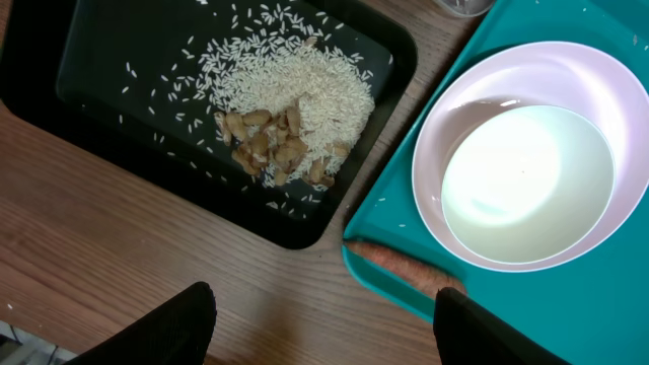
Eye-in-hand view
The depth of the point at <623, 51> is 9.9 in.
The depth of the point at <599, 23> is 9.7 in.
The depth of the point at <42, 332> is 13.9 in.
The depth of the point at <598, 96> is 10.1 in.
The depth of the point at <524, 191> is 10.9 in.
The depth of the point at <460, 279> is 12.3 in.
